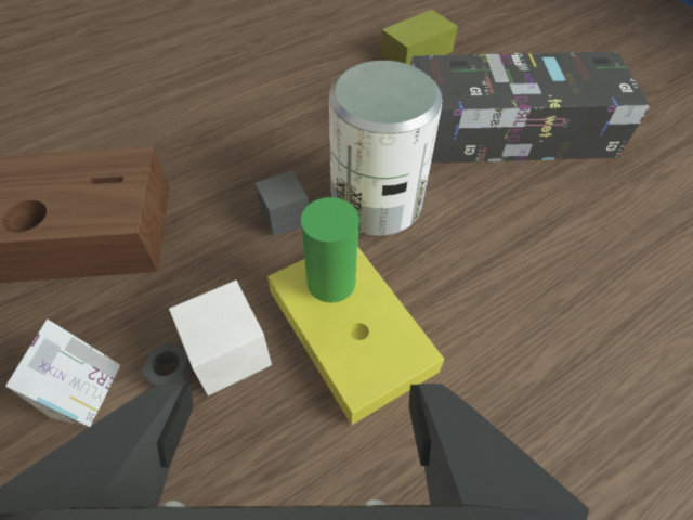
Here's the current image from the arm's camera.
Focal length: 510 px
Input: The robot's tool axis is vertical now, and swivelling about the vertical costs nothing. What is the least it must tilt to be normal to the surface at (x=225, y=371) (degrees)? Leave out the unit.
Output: 90
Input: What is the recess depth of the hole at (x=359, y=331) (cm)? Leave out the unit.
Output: 0.8
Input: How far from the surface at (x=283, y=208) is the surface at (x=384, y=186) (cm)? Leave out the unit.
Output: 8.0
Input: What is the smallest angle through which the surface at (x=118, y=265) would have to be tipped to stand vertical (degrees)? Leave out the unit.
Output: 0
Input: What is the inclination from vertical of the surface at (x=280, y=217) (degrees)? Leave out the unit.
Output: 0
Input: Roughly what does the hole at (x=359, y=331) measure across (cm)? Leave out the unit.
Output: 1.3
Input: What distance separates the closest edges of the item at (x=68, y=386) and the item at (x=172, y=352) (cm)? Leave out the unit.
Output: 2.2
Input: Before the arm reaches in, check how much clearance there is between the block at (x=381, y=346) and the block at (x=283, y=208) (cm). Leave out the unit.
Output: 4.1
